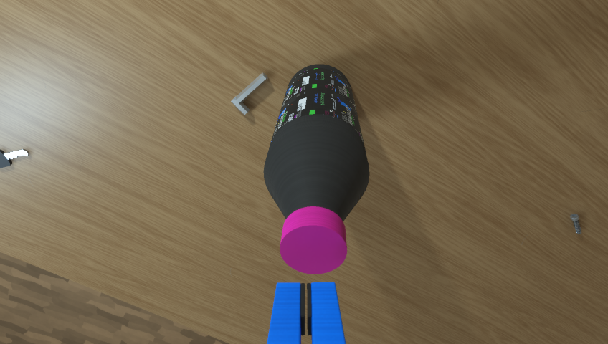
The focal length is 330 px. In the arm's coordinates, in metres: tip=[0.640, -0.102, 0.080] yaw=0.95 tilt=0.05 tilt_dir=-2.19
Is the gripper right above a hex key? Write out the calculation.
Hex key: pixel (248, 92)
Going straight down, the gripper lands at: (307, 262)
Error right in the image ≈ -0.064 m
Error up in the image ≈ 0.014 m
Image right, in the arm's axes = (cos(yaw), sin(yaw)) = (cos(0.95), sin(0.95)) = (0.582, 0.813)
Image up, in the arm's axes = (-sin(yaw), cos(yaw)) = (-0.813, 0.582)
Move = error right × image right + error up × image up = -0.064 × (0.582, 0.813) + 0.014 × (-0.813, 0.582) = (-0.049, -0.044) m
New position = tip + move = (0.640, -0.102) + (-0.049, -0.044) = (0.591, -0.146) m
Length of the move = √((-0.049)² + (-0.044)²) = 0.066 m
Lined up (within 0.02 m)? 0.066 ≥ 0.02, so no
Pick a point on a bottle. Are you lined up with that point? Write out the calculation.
Bottle: pixel (316, 168)
Going straight down, the gripper lands at: (307, 262)
Error right in the image ≈ 0.003 m
Error up in the image ≈ 0.028 m
Image right, in the arm's axes = (cos(yaw), sin(yaw)) = (cos(0.95), sin(0.95)) = (0.582, 0.813)
Image up, in the arm's axes = (-sin(yaw), cos(yaw)) = (-0.813, 0.582)
Move = error right × image right + error up × image up = 0.003 × (0.582, 0.813) + 0.028 × (-0.813, 0.582) = (-0.021, 0.019) m
New position = tip + move = (0.640, -0.102) + (-0.021, 0.019) = (0.619, -0.083) m
Length of the move = √((-0.021)² + 0.019²) = 0.028 m
Lined up (within 0.02 m)? 0.028 ≥ 0.02, so no
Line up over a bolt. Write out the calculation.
Bolt: pixel (576, 222)
Going straight down, the gripper lands at: (307, 262)
Error right in the image ≈ 0.295 m
Error up in the image ≈ -0.134 m, ignoring height (the point only appears above the landing spot because of the viewpoint)
Image right, in the arm's axes = (cos(yaw), sin(yaw)) = (cos(0.95), sin(0.95)) = (0.582, 0.813)
Image up, in the arm's axes = (-sin(yaw), cos(yaw)) = (-0.813, 0.582)
Move = error right × image right + error up × image up = 0.295 × (0.582, 0.813) + (-0.134) × (-0.813, 0.582) = (0.281, 0.162) m
New position = tip + move = (0.640, -0.102) + (0.281, 0.162) = (0.921, 0.060) m
Length of the move = √(0.281² + 0.162²) = 0.324 m
Lined up to begin with (within 0.02 m)? 0.324 ≥ 0.02, so no
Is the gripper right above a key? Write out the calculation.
Key: pixel (11, 155)
Going straight down, the gripper lands at: (307, 262)
Error right in the image ≈ -0.340 m
Error up in the image ≈ -0.062 m, ignoring height (the point only appears above the landing spot because of the viewpoint)
Image right, in the arm's axes = (cos(yaw), sin(yaw)) = (cos(0.95), sin(0.95)) = (0.582, 0.813)
Image up, in the arm's axes = (-sin(yaw), cos(yaw)) = (-0.813, 0.582)
Move = error right × image right + error up × image up = -0.340 × (0.582, 0.813) + (-0.062) × (-0.813, 0.582) = (-0.147, -0.313) m
New position = tip + move = (0.640, -0.102) + (-0.147, -0.313) = (0.493, -0.415) m
Length of the move = √((-0.147)² + (-0.313)²) = 0.346 m
Lined up (within 0.02 m)? 0.346 ≥ 0.02, so no
